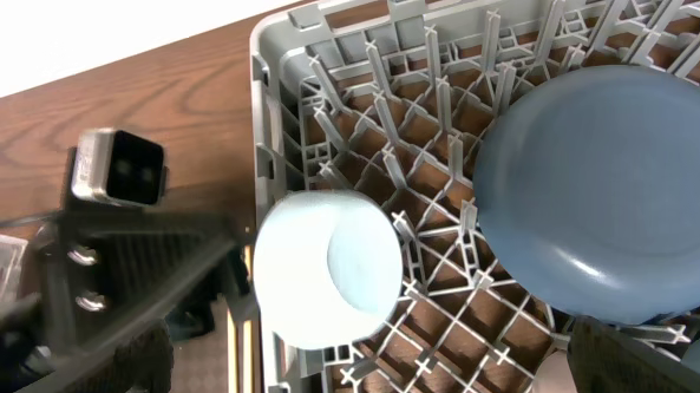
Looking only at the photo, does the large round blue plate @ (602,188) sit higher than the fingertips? yes
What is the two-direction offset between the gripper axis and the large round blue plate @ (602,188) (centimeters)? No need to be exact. right: 15 / down: 2
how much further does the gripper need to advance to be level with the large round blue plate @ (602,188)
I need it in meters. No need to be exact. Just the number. 0.17
